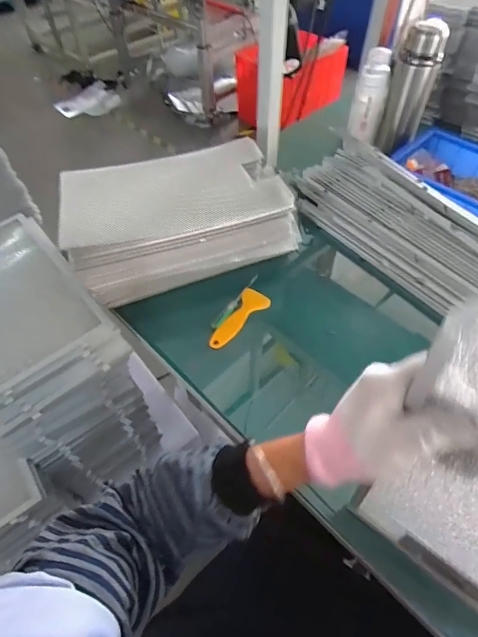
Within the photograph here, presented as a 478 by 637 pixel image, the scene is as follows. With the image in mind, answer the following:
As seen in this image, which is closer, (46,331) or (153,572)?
(153,572)

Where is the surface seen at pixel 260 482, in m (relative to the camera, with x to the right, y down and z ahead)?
(0.017, 0.132, 0.320)

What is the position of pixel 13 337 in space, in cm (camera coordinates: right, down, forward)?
(-63.7, 5.2, 111.8)

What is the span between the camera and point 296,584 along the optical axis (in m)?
0.519

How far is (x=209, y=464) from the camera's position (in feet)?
1.117

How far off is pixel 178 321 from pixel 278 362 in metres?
1.119

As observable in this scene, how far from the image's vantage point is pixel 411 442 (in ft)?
0.837

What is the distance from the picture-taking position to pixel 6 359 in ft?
3.753

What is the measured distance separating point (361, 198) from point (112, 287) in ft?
1.573

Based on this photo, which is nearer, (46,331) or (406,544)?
(406,544)

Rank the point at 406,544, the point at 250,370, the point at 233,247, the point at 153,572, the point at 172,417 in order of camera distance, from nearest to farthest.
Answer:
the point at 153,572 → the point at 406,544 → the point at 233,247 → the point at 172,417 → the point at 250,370

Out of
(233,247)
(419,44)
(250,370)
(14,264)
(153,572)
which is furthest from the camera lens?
(250,370)

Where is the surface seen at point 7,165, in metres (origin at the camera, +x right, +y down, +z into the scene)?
(-1.043, -0.689, 1.783)

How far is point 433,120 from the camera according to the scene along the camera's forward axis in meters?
1.042

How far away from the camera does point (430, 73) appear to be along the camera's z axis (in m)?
0.793

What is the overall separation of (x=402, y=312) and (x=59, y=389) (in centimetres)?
57.1

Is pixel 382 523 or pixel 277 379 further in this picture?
pixel 277 379

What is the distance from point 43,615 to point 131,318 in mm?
525

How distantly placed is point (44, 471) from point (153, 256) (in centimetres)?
45.1

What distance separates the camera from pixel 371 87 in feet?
2.728

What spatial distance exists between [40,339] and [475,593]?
119.3 centimetres

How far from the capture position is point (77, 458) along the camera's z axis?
76.4cm

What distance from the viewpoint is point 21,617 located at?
0.222m
